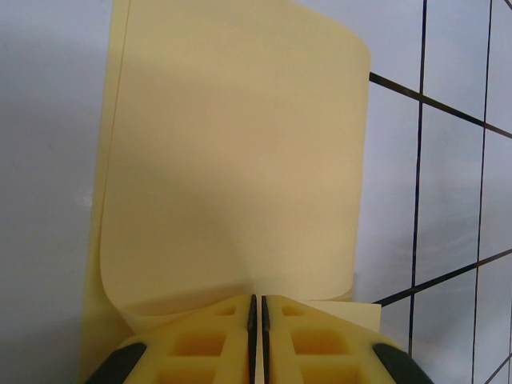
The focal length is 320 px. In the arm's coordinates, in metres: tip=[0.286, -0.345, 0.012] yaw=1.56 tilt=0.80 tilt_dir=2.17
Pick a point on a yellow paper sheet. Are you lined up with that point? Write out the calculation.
Yellow paper sheet: pixel (230, 171)
Where the gripper would land, going straight down: (249, 304)
Gap right in the picture ≈ -0.007 m
Gap up in the picture ≈ 0.041 m
Picture right, in the arm's axes = (cos(yaw), sin(yaw)) = (cos(1.56), sin(1.56)) = (0.011, 1.000)
Picture up, in the arm's axes = (-sin(yaw), cos(yaw)) = (-1.000, 0.011)
Move = gap right * picture right + gap up * picture up = -0.007 * (0.011, 1.000) + 0.041 * (-1.000, 0.011) = (-0.041, -0.007) m
New position = tip + move = (0.286, -0.345) + (-0.041, -0.007) = (0.245, -0.352) m
Distance to move = sqrt((-0.041)^2 + (-0.007)^2) = 0.042 m
Lined up (within 0.02 m)? 0.042 >= 0.02, so no
